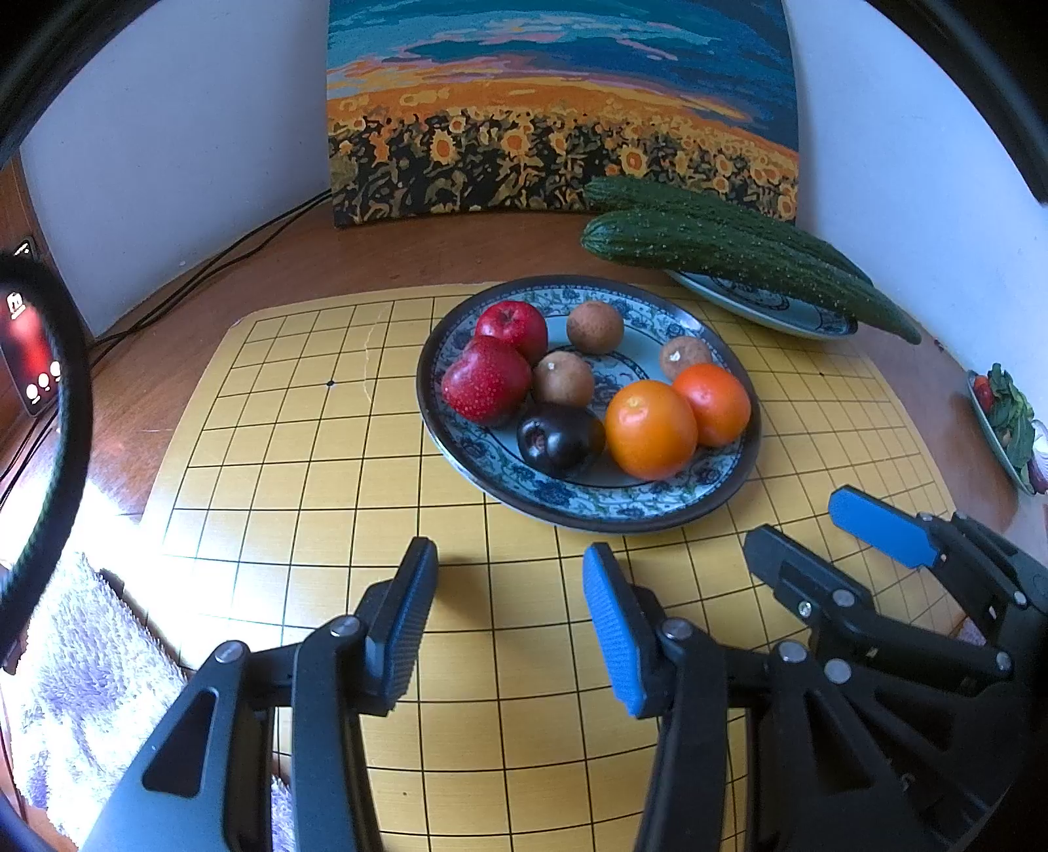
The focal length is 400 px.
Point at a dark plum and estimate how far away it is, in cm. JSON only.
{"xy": [561, 438], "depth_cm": 12.4}
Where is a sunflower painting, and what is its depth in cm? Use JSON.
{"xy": [564, 112], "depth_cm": 25.9}
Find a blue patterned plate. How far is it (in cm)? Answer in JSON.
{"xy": [593, 508], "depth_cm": 12.9}
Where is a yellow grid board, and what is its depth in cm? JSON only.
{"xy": [262, 426], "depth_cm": 16.0}
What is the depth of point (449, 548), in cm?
13.0
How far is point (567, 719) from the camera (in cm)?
9.7
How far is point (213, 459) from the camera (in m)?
0.149
